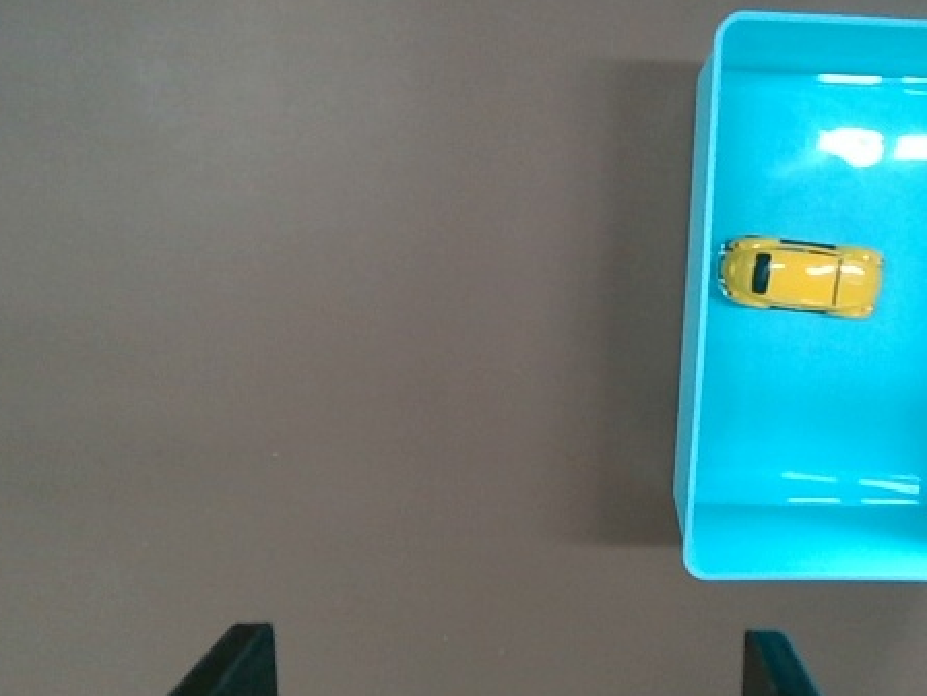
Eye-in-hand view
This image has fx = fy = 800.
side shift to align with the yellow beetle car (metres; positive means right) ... 0.140
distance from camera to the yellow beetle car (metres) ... 0.508
